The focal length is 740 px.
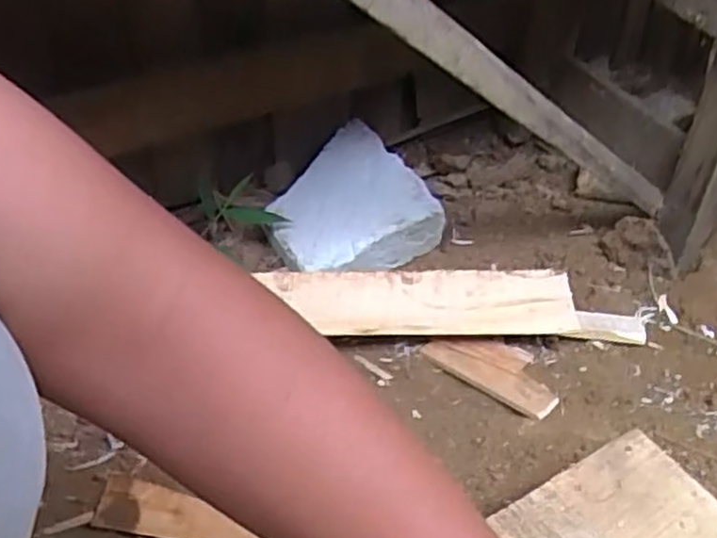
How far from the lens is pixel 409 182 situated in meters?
0.945

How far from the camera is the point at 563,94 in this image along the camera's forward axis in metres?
0.988

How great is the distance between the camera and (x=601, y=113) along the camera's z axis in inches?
39.05

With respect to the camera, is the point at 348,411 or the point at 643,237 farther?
the point at 643,237

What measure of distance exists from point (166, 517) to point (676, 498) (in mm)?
412

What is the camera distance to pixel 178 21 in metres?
0.924

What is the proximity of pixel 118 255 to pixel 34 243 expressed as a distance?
0.030 meters

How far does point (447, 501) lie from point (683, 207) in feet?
2.351

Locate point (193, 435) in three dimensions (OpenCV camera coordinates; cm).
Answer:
(-6.1, 6.2, 28.0)

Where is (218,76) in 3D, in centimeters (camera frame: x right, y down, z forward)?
(-18.2, -25.2, 98.3)

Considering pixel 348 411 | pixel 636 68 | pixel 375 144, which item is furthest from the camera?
pixel 636 68

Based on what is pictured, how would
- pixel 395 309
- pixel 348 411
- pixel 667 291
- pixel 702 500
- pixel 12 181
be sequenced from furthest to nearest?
pixel 667 291 → pixel 395 309 → pixel 702 500 → pixel 348 411 → pixel 12 181

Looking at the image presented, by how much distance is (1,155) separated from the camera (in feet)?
0.741

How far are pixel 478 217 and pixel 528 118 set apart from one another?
0.371 meters

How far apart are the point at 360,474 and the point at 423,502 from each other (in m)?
0.030

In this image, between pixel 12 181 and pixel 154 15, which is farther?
pixel 154 15

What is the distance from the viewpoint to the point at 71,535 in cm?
63.6

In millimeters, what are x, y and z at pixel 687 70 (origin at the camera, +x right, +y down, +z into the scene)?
(543, -329, 1178)

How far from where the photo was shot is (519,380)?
2.434 feet

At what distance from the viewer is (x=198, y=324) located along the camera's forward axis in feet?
0.899

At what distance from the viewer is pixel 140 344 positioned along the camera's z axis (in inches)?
10.27

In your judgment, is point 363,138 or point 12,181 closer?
point 12,181

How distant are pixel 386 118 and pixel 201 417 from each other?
2.791 feet
